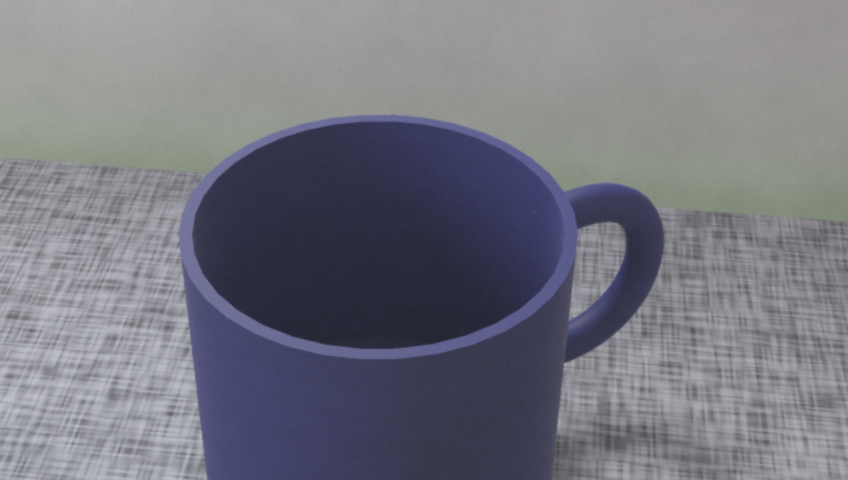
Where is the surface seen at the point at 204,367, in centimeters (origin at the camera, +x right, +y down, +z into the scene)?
(-5.0, 2.9, 31.6)

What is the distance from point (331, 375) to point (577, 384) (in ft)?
0.404

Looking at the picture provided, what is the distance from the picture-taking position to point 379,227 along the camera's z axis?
0.373 m

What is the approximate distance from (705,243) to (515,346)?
0.165m

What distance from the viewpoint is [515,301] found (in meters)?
0.365

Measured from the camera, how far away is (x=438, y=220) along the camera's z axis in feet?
1.208

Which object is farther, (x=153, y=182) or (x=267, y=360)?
(x=153, y=182)

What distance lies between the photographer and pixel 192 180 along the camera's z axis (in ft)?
1.531

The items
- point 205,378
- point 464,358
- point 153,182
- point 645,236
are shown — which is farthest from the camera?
point 153,182

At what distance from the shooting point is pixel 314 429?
0.980 feet

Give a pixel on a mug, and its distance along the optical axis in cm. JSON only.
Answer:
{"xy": [394, 278], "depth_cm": 38.4}

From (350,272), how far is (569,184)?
0.476 feet

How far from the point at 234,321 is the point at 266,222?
0.068 metres

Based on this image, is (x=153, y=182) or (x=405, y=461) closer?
(x=405, y=461)

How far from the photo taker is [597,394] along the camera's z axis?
39.0 centimetres

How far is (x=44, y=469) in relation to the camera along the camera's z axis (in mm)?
365

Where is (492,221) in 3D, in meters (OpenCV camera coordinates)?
(0.018, -0.005, 0.358)

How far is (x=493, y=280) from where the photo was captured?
369 millimetres
